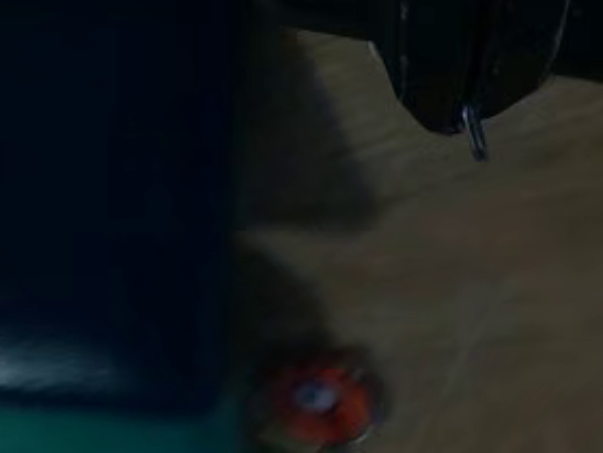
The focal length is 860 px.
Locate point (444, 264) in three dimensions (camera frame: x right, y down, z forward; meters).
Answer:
(0.031, 0.008, 0.183)

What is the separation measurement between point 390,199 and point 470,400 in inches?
2.51

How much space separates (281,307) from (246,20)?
0.072 m

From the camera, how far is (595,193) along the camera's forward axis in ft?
0.539

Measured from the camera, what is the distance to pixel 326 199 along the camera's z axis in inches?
6.92

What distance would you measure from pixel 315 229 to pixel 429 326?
37 mm

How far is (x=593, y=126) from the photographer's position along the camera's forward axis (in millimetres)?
155

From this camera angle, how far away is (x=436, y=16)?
0.077m

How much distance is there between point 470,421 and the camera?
214mm

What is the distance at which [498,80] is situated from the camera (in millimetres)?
90

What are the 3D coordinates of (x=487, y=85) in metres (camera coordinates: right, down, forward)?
(0.020, -0.015, 0.091)

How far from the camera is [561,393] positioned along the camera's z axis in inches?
8.00

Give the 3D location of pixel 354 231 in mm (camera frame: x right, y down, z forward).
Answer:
(12, 1, 181)

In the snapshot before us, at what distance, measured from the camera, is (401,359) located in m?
0.203

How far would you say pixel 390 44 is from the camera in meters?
0.085
